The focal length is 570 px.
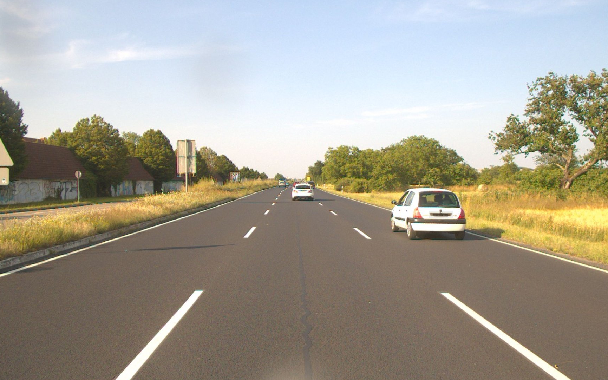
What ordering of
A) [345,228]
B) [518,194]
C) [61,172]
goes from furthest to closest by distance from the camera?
[61,172], [518,194], [345,228]

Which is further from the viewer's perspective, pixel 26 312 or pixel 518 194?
pixel 518 194

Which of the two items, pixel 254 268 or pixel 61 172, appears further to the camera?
pixel 61 172

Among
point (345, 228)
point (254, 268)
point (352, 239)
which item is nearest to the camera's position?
point (254, 268)

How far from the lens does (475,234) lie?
1775 centimetres

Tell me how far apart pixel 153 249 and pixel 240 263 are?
11.1ft

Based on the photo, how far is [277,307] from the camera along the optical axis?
715 cm

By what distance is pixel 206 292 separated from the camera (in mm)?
8179

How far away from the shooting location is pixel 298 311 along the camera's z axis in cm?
697

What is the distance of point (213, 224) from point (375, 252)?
373 inches

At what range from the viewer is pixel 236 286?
856 cm

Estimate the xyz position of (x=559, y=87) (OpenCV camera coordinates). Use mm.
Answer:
(16456, -6271, 36209)

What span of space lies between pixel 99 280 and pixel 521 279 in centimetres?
688

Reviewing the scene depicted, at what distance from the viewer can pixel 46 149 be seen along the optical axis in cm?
6888

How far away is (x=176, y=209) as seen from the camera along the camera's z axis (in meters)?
25.7

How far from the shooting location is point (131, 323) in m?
6.39

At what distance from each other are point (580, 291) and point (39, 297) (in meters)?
7.62

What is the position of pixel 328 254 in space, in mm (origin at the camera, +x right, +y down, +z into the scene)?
(546, 1347, 12393)

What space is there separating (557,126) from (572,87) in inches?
139

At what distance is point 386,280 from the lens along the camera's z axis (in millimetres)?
9024

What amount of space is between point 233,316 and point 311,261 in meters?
4.73

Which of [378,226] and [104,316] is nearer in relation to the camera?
[104,316]

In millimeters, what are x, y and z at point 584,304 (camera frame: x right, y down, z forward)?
(3726, 1446, 7492)
